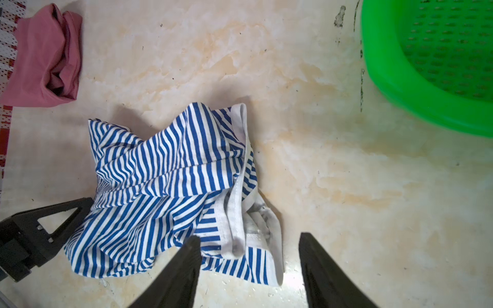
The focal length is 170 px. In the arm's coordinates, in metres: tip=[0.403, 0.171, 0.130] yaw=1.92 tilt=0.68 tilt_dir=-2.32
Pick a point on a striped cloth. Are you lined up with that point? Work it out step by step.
Striped cloth: at (177, 183)
Spot straight below the gripper: (281, 208)
Error right in the picture ≈ -0.100 m
Error up in the picture ≈ 0.029 m
Picture right, in the arm's axes = (cos(yaw), sin(yaw)) = (cos(1.92), sin(1.92)) = (-0.342, 0.940)
Picture up, in the arm's axes = (-sin(yaw), cos(yaw)) = (-0.940, -0.342)
Move = error right × picture right + error up × picture up = -0.100 × (-0.342, 0.940) + 0.029 × (-0.940, -0.342) = (0.007, -0.104) m
New position = tip + move = (0.403, 0.171) + (0.007, -0.104) = (0.410, 0.067) m
Length of the move = √(0.007² + (-0.104)²) = 0.104 m
Lined up (within 0.02 m)? 0.104 ≥ 0.02, so no
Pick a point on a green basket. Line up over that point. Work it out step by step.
Green basket: at (428, 40)
Spot straight below the gripper: (281, 208)
Error right in the picture ≈ 0.138 m
Error up in the picture ≈ 0.146 m
Picture right, in the arm's axes = (cos(yaw), sin(yaw)) = (cos(1.92), sin(1.92)) = (-0.342, 0.940)
Picture up, in the arm's axes = (-sin(yaw), cos(yaw)) = (-0.940, -0.342)
Move = error right × picture right + error up × picture up = 0.138 × (-0.342, 0.940) + 0.146 × (-0.940, -0.342) = (-0.184, 0.080) m
New position = tip + move = (0.403, 0.171) + (-0.184, 0.080) = (0.219, 0.251) m
Length of the move = √((-0.184)² + 0.080²) = 0.201 m
Lined up already (within 0.02 m)? 0.201 ≥ 0.02, so no
